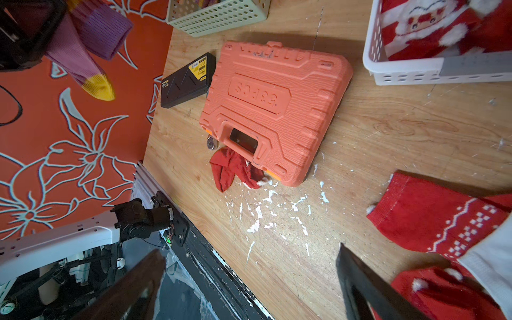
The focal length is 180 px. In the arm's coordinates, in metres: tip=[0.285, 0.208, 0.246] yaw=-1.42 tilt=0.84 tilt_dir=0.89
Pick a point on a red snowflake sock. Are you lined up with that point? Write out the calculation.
Red snowflake sock: at (429, 218)
Where the gripper would land, going straight down: (341, 206)
Error right in the picture ≈ 0.096 m
Error up in the picture ≈ -0.001 m
Picture right, in the arm's axes = (cos(yaw), sin(yaw)) = (cos(-1.42), sin(-1.42)) = (0.150, -0.989)
Picture up, in the arm's axes = (-sin(yaw), cos(yaw)) = (0.989, 0.150)
Move = error right × picture right + error up × picture up = 0.096 × (0.150, -0.989) + (-0.001) × (0.989, 0.150) = (0.013, -0.095) m
New position = tip + move = (0.285, 0.208) + (0.013, -0.095) = (0.298, 0.113) m
Length of the move = √(0.013² + (-0.095)²) = 0.096 m
Lined up (within 0.02 m)? 0.096 ≥ 0.02, so no
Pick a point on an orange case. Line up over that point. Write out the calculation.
Orange case: at (276, 91)
Where the gripper would land, going straight down: (341, 206)
Error right in the picture ≈ -0.077 m
Error up in the picture ≈ 0.174 m
Picture right, in the arm's axes = (cos(yaw), sin(yaw)) = (cos(-1.42), sin(-1.42)) = (0.150, -0.989)
Picture up, in the arm's axes = (-sin(yaw), cos(yaw)) = (0.989, 0.150)
Move = error right × picture right + error up × picture up = -0.077 × (0.150, -0.989) + 0.174 × (0.989, 0.150) = (0.161, 0.102) m
New position = tip + move = (0.285, 0.208) + (0.161, 0.102) = (0.446, 0.310) m
Length of the move = √(0.161² + 0.102²) = 0.191 m
Already lined up (within 0.02 m)? 0.191 ≥ 0.02, so no
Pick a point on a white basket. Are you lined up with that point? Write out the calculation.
White basket: at (232, 14)
Where the gripper would land, going straight down: (341, 206)
Error right in the picture ≈ -0.184 m
Error up in the picture ≈ 0.369 m
Picture right, in the arm's axes = (cos(yaw), sin(yaw)) = (cos(-1.42), sin(-1.42)) = (0.150, -0.989)
Picture up, in the arm's axes = (-sin(yaw), cos(yaw)) = (0.989, 0.150)
Move = error right × picture right + error up × picture up = -0.184 × (0.150, -0.989) + 0.369 × (0.989, 0.150) = (0.337, 0.237) m
New position = tip + move = (0.285, 0.208) + (0.337, 0.237) = (0.622, 0.445) m
Length of the move = √(0.337² + 0.237²) = 0.412 m
Lined up (within 0.02 m)? 0.412 ≥ 0.02, so no
